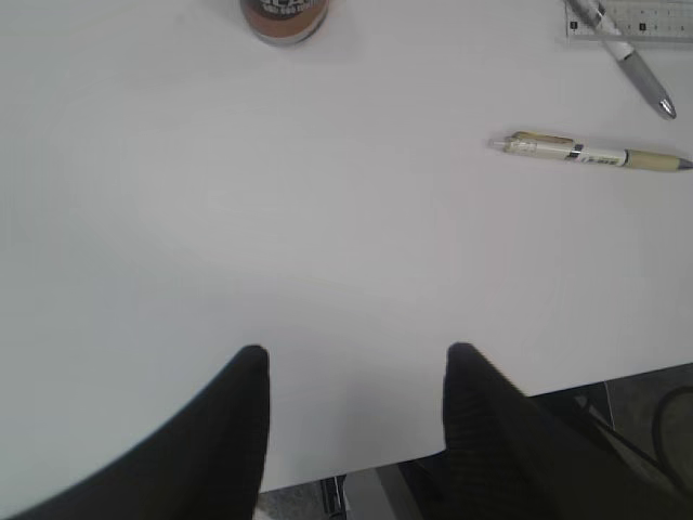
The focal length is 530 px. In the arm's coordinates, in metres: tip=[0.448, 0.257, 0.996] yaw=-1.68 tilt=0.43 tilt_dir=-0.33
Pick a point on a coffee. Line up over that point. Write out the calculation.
Coffee: pixel (283, 22)
Going straight down, the gripper lands at: (316, 306)
Offset right in the image ≈ -0.025 m
Offset up in the image ≈ 0.170 m
Image right, in the arm's axes = (cos(yaw), sin(yaw)) = (cos(-1.68), sin(-1.68)) = (-0.109, -0.994)
Image up, in the arm's axes = (-sin(yaw), cos(yaw)) = (0.994, -0.109)
Move = offset right * image right + offset up * image up = -0.025 * (-0.109, -0.994) + 0.170 * (0.994, -0.109) = (0.172, 0.006) m
Target = tip + move = (0.448, 0.257) + (0.172, 0.006) = (0.620, 0.263) m
Length of the move = sqrt(0.172^2 + 0.006^2) = 0.172 m
Lined up to begin with (within 0.02 m)? 0.172 >= 0.02, so no
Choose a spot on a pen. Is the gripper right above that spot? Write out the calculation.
Pen: pixel (617, 48)
Going straight down, the gripper lands at: (316, 306)
Offset right in the image ≈ 0.207 m
Offset up in the image ≈ 0.182 m
Image right, in the arm's axes = (cos(yaw), sin(yaw)) = (cos(-1.68), sin(-1.68)) = (-0.109, -0.994)
Image up, in the arm's axes = (-sin(yaw), cos(yaw)) = (0.994, -0.109)
Move = offset right * image right + offset up * image up = 0.207 * (-0.109, -0.994) + 0.182 * (0.994, -0.109) = (0.158, -0.226) m
Target = tip + move = (0.448, 0.257) + (0.158, -0.226) = (0.606, 0.031) m
Length of the move = sqrt(0.158^2 + (-0.226)^2) = 0.276 m
Lined up (within 0.02 m)? 0.276 >= 0.02, so no
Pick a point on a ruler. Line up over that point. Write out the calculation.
Ruler: pixel (665, 22)
Going straight down, the gripper lands at: (316, 306)
Offset right in the image ≈ 0.244 m
Offset up in the image ≈ 0.203 m
Image right, in the arm's axes = (cos(yaw), sin(yaw)) = (cos(-1.68), sin(-1.68)) = (-0.109, -0.994)
Image up, in the arm's axes = (-sin(yaw), cos(yaw)) = (0.994, -0.109)
Move = offset right * image right + offset up * image up = 0.244 * (-0.109, -0.994) + 0.203 * (0.994, -0.109) = (0.175, -0.265) m
Target = tip + move = (0.448, 0.257) + (0.175, -0.265) = (0.623, -0.008) m
Length of the move = sqrt(0.175^2 + (-0.265)^2) = 0.318 m
Lined up to begin with (within 0.02 m)? 0.318 >= 0.02, so no
